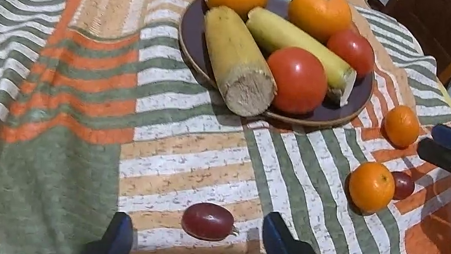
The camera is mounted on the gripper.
Operator: Which is farther away in this picture, the dark plate or the dark red grape?
Robot: the dark plate
Operator: depth of the loose mandarin
Report lengths in millimeters. No need to be exact.
Robot: 180 mm
Operator: What's the minimum gripper opening that fits around the dark red grape? Report lengths in millimeters. No need to be exact.
Robot: 28 mm
